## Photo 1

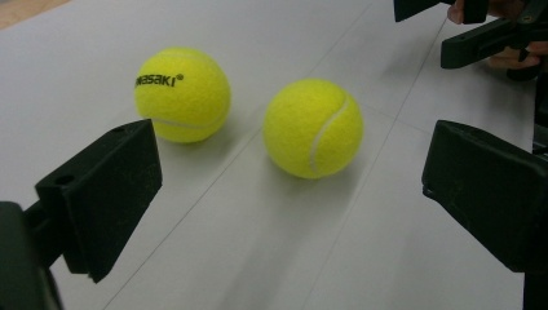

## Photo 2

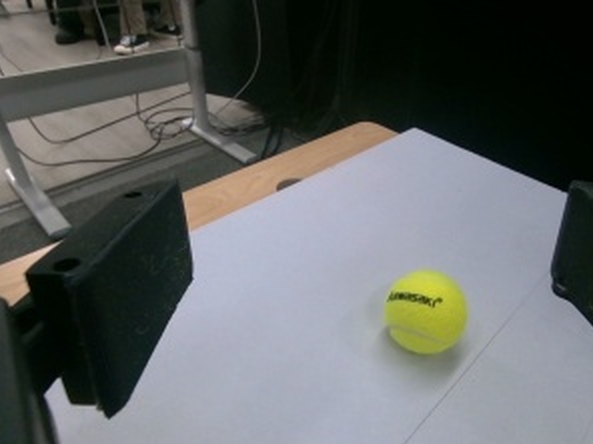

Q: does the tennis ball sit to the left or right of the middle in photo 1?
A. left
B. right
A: A
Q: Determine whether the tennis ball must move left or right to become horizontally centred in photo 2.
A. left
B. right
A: A
